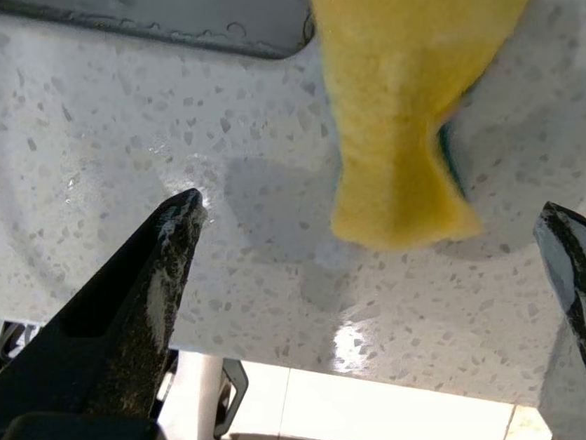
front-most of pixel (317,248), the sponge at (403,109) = sponge at (403,109)
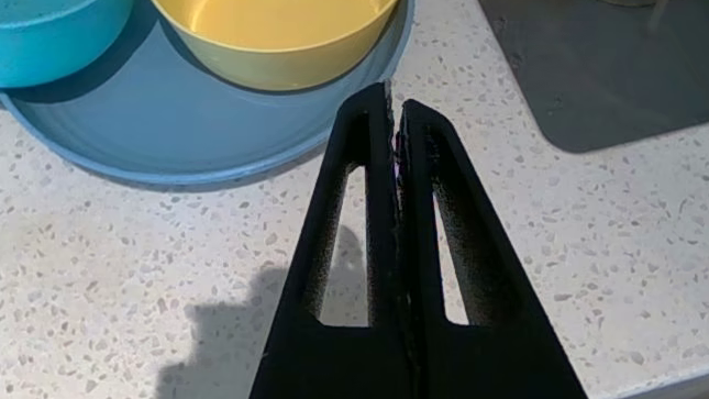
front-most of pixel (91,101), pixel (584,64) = pixel (91,101)
